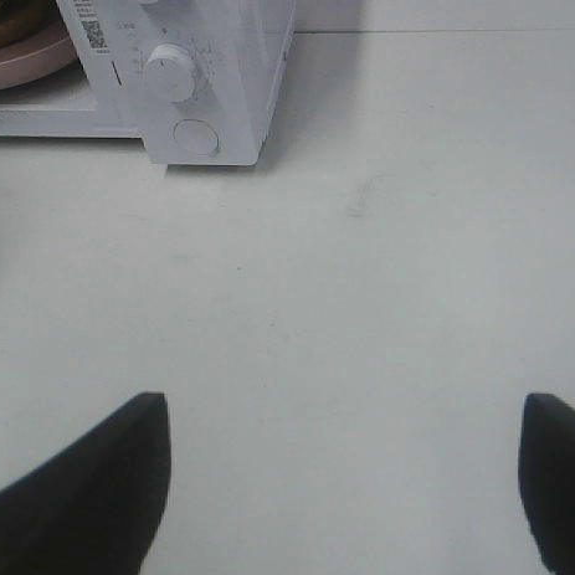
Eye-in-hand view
1. In a straight line, how far is the round button seen at 170,71 from the fingertips?
A) 804 mm B) 1682 mm C) 184 mm D) 384 mm
D) 384 mm
